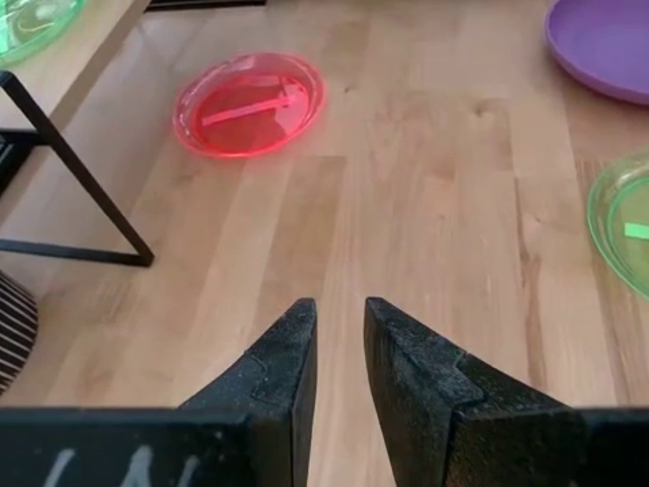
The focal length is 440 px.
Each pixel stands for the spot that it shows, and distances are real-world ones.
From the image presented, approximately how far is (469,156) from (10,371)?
40.1cm

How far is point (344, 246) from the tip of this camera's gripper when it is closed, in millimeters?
236

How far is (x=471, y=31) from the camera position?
47.8 centimetres

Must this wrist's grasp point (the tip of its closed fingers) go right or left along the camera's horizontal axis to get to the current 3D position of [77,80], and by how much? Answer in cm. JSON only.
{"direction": "left", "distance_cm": 15.8}

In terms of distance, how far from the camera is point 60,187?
42.3 cm

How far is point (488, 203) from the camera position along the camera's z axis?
35.2 cm

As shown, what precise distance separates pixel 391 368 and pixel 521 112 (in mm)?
386

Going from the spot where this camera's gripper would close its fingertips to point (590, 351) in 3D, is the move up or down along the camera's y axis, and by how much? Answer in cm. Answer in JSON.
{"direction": "down", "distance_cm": 4.7}

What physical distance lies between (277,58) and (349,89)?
0.102 m

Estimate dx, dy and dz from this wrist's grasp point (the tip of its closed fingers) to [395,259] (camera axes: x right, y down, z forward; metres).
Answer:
(0.049, -0.008, 0.224)

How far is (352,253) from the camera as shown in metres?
0.341

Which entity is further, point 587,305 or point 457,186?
point 457,186

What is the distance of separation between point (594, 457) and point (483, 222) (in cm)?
32.4

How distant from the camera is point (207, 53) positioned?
0.521 metres

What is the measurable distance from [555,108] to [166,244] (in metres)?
0.362

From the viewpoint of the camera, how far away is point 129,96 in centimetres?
49.2

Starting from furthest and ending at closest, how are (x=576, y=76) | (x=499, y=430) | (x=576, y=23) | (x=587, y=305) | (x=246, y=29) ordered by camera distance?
(x=246, y=29), (x=576, y=23), (x=576, y=76), (x=587, y=305), (x=499, y=430)

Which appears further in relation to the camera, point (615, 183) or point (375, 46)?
point (375, 46)

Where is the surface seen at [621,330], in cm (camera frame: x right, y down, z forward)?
(18.8, 5.5, 28.5)

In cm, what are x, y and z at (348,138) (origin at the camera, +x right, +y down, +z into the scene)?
(2.1, -9.7, 41.1)

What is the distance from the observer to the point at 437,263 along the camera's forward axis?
1.076ft

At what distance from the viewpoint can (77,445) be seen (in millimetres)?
34

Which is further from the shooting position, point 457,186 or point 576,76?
point 576,76

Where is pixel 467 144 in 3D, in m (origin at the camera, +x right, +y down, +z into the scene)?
(0.124, -0.087, 0.390)

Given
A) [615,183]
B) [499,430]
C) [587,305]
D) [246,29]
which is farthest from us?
[246,29]

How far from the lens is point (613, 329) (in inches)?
11.29

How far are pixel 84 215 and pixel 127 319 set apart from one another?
0.427ft
